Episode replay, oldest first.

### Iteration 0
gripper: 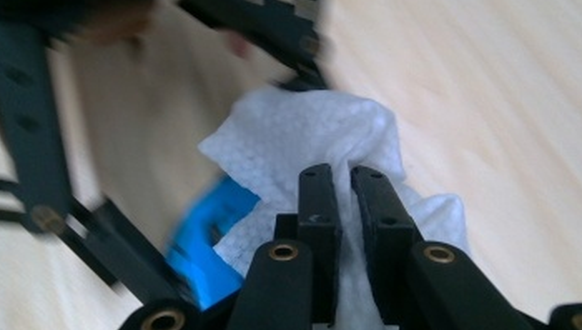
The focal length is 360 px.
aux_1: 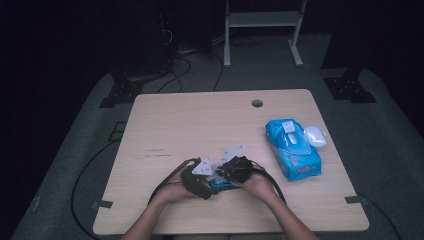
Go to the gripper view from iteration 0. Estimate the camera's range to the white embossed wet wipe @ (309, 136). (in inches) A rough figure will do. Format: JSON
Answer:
{"result_in": 4}
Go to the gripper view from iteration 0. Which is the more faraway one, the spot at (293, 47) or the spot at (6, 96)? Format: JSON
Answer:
{"result": "spot at (293, 47)"}

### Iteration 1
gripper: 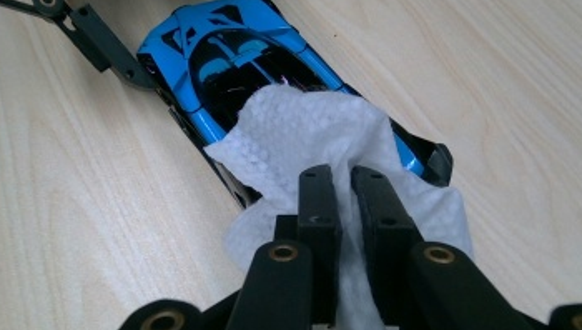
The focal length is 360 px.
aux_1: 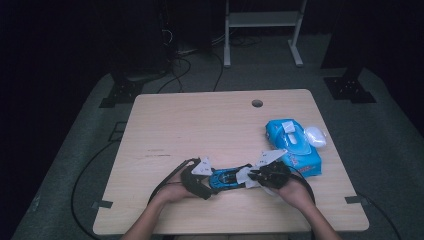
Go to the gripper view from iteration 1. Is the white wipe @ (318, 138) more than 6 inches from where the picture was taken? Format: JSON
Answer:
{"result": false}
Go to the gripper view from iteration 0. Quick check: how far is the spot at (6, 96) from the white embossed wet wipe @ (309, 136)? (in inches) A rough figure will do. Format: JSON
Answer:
{"result_in": 3}
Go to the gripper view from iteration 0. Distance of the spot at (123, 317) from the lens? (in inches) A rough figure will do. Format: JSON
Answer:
{"result_in": 5}
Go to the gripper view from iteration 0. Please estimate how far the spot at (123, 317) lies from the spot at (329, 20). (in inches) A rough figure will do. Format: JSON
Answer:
{"result_in": 6}
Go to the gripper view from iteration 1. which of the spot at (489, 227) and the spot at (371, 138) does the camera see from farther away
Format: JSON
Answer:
{"result": "spot at (489, 227)"}
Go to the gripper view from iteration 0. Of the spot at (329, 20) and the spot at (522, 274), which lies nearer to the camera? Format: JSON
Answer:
{"result": "spot at (522, 274)"}
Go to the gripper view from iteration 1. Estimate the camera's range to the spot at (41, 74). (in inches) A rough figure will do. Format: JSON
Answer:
{"result_in": 7}
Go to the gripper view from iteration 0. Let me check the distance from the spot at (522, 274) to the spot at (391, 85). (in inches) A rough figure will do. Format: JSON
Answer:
{"result_in": 4}
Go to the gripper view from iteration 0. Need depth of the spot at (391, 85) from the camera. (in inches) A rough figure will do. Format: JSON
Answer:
{"result_in": 7}
